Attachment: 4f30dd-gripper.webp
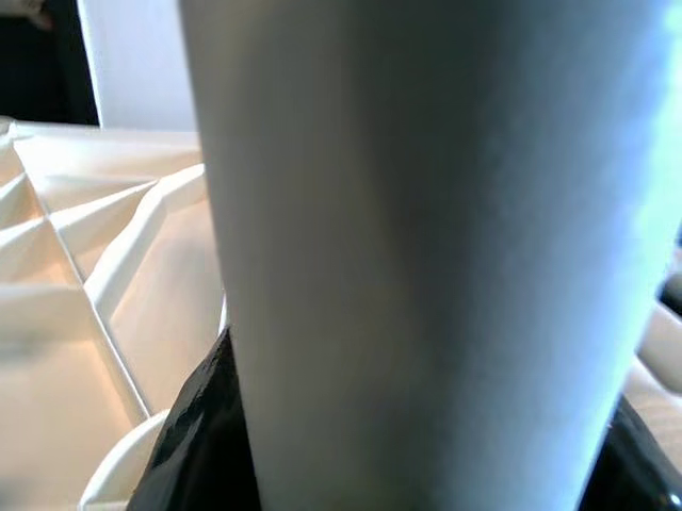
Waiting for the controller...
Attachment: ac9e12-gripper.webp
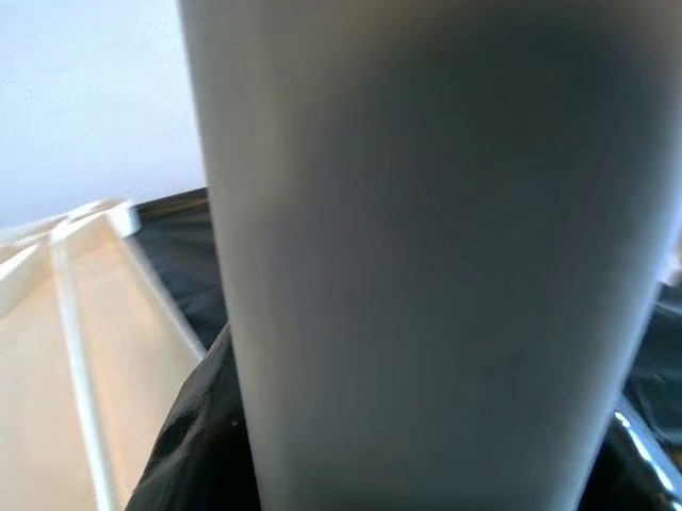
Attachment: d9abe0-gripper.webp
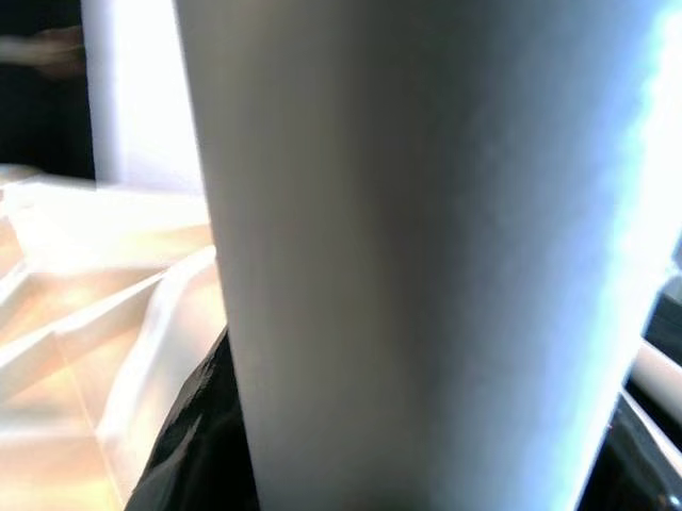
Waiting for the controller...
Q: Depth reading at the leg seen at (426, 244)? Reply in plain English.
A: Roughly 5.0 cm.
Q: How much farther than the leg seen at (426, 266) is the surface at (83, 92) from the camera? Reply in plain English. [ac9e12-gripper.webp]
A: 47.8 cm, approximately.
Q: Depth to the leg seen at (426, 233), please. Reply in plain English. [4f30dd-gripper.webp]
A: The depth is 4.9 cm.
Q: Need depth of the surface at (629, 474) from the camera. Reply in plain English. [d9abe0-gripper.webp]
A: Approximately 6.2 cm.
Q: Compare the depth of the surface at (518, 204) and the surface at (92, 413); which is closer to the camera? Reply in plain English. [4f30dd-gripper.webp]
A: It looks like the surface at (518, 204) is nearer.
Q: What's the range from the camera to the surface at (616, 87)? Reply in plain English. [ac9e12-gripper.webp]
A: Around 4.7 cm.
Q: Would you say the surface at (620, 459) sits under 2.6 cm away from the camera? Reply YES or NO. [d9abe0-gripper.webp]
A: NO
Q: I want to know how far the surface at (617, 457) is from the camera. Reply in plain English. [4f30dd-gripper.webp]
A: It's about 6.0 cm away.
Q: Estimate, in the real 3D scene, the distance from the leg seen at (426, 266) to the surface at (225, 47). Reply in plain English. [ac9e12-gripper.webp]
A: About 3.2 cm apart.
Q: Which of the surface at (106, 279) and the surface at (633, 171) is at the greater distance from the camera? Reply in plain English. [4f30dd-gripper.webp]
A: I think the surface at (106, 279).
